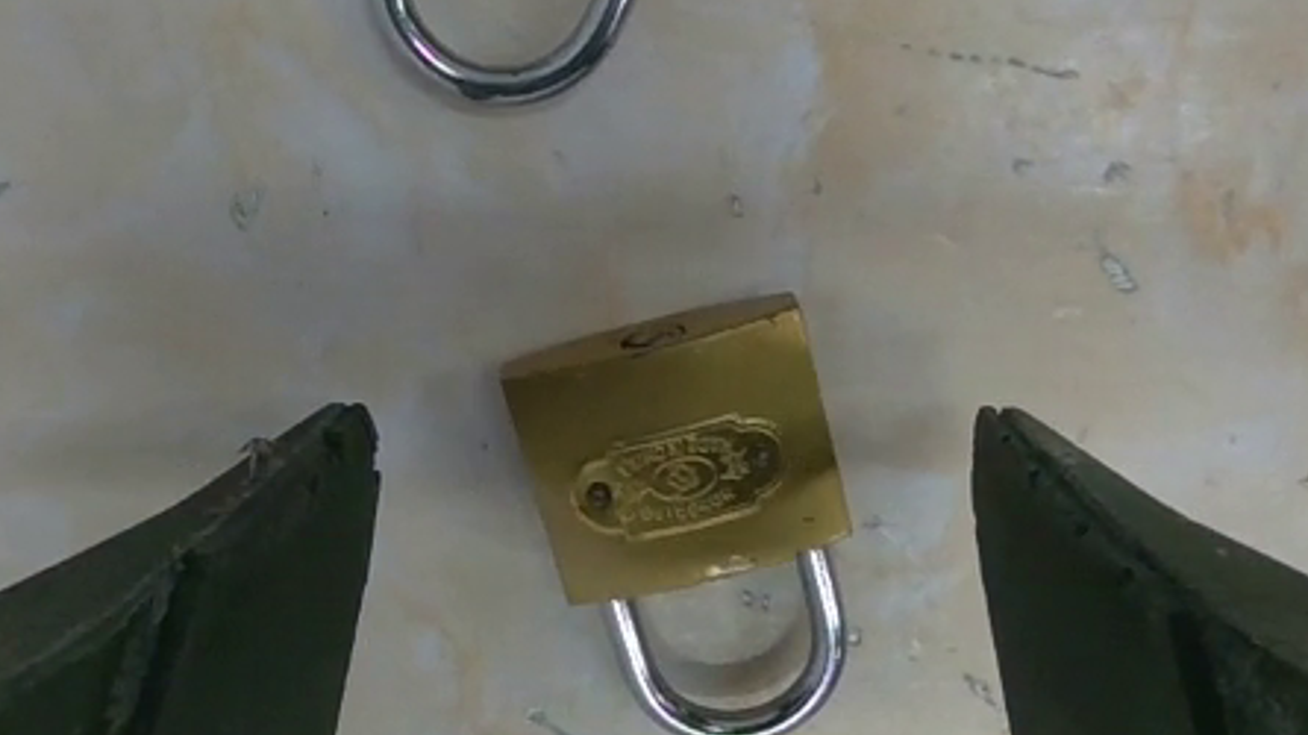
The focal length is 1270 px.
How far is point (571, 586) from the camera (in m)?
0.157
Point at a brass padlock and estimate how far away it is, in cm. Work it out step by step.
Position in the image: (665, 410)
Edges: (560, 565), (843, 498)
Span in the image = sqrt((843 - 560)^2 + (565 - 498)^2) = 291 px
Real span: about 3.6 cm
Distance from the camera = focal length * real span / span in the image = 1270 * 3.6 / 291 = 15.7 cm
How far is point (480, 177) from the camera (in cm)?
15.5
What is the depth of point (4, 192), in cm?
15.3
